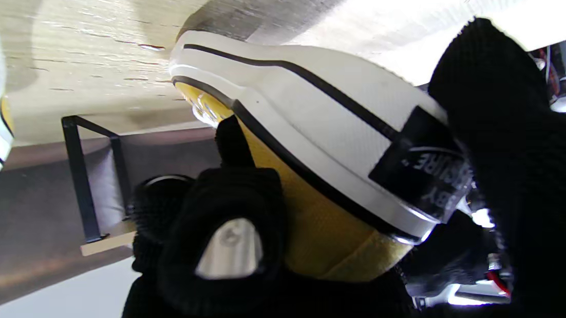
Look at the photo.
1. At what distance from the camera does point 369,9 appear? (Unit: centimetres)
23 cm
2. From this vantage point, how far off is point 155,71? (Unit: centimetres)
25 cm
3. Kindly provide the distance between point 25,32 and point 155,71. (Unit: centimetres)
10 cm
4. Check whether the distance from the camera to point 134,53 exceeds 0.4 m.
No
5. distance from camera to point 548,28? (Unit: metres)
0.45 m
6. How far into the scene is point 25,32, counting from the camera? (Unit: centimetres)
15 cm
